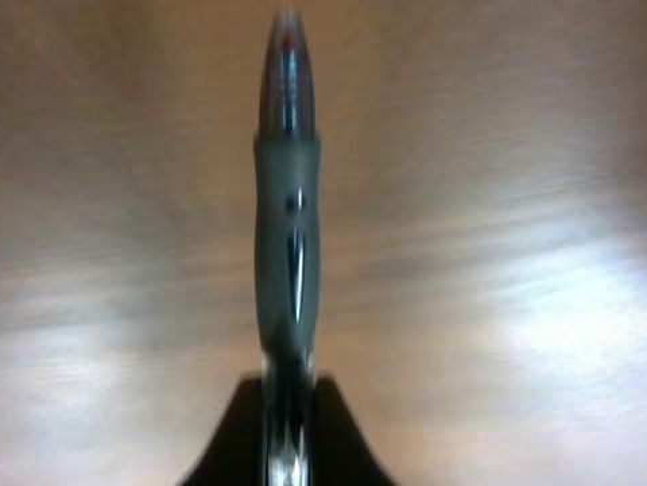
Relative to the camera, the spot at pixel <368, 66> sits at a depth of 10.5 centimetres.
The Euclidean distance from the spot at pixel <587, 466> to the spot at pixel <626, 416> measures 2.8 centimetres.
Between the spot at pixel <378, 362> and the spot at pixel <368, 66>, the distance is 9.1 centimetres.
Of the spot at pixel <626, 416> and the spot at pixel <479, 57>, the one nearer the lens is the spot at pixel <479, 57>.
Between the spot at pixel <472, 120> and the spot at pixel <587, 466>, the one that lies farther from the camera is the spot at pixel <587, 466>.
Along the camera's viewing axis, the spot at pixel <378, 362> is 14.5 centimetres out.
